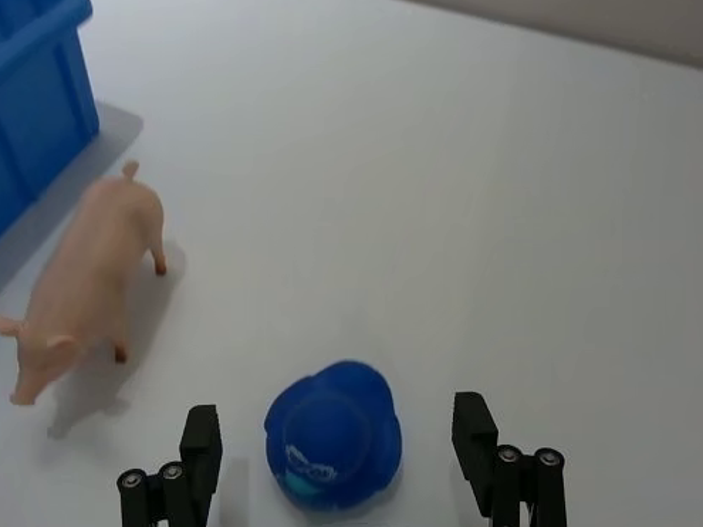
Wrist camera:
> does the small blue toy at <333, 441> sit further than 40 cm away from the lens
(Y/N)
N
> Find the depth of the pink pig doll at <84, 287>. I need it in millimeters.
The camera is 179 mm from the pink pig doll at <84, 287>.
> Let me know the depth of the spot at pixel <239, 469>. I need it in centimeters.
Depth: 19.1 cm.
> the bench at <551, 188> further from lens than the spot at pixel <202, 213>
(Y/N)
Y
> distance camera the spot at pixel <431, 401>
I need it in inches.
Somewhere near 8.6 in.
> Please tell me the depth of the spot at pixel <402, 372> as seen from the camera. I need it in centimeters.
22.5 cm, roughly.
